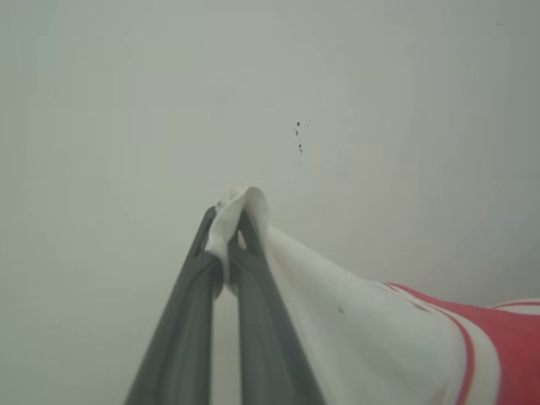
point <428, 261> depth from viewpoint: 38 centimetres
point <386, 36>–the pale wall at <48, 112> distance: 45 centimetres
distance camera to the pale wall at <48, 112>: 28 centimetres
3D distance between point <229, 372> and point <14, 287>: 27 centimetres
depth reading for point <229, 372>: 33 centimetres
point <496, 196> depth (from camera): 41 centimetres
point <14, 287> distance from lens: 28 centimetres
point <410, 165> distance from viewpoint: 38 centimetres
